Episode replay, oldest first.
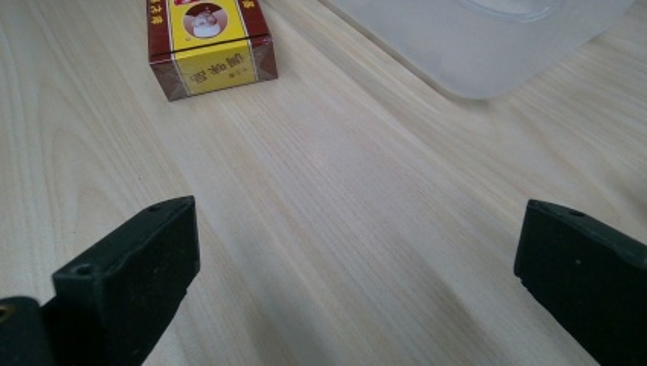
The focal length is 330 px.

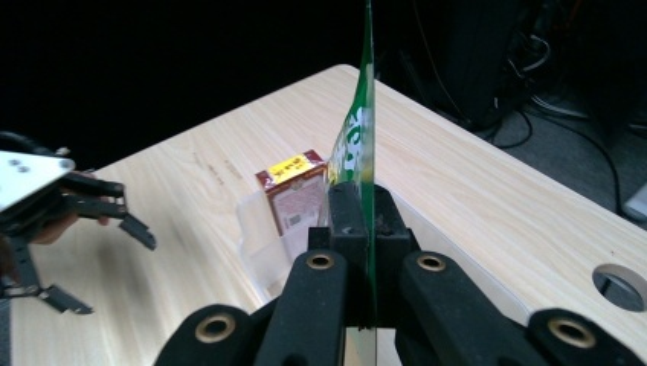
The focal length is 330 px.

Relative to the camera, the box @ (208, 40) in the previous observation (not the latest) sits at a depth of 6.3 inches.
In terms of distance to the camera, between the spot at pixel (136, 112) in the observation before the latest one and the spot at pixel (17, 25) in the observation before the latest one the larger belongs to the spot at pixel (17, 25) in the observation before the latest one.
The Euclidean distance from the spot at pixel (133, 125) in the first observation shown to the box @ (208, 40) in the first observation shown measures 2.2 inches.
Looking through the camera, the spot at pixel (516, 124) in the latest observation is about 57.7 inches away.
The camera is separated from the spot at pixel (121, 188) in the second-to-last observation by 5.7 inches.
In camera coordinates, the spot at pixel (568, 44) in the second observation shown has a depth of 53.7 inches.
